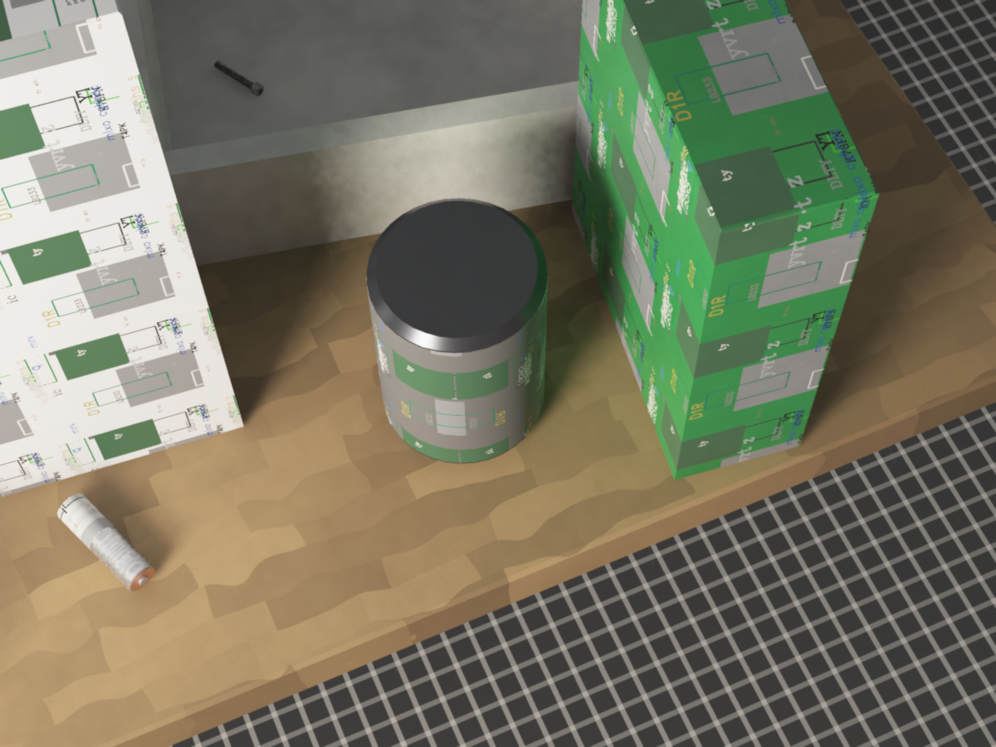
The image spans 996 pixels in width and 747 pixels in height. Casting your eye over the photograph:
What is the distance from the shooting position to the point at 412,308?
27.87 inches

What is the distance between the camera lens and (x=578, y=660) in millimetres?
1743

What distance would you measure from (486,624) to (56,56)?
4.123ft

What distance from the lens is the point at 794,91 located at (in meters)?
0.644

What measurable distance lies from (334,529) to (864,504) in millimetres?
1136

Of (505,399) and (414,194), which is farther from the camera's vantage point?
(414,194)

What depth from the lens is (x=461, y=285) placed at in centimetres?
71.3

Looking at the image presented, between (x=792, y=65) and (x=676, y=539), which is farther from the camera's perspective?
(x=676, y=539)

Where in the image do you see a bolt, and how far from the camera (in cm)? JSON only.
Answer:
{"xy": [241, 79], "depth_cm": 89.4}

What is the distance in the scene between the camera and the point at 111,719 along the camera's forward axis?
29.16 inches

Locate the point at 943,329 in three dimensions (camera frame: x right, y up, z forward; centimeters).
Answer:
(20.9, 2.0, 82.8)

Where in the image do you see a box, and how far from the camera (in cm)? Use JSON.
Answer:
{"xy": [716, 216], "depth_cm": 61.8}

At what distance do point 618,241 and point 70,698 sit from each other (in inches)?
12.06

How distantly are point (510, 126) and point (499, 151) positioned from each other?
0.018 m

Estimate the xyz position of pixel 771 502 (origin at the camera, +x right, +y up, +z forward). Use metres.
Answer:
(0.283, -0.133, 1.824)

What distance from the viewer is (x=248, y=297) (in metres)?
0.840

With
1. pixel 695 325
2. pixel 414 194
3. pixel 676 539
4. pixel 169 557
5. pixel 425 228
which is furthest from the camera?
pixel 676 539

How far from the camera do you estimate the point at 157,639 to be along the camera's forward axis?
757mm

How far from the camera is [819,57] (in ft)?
2.974
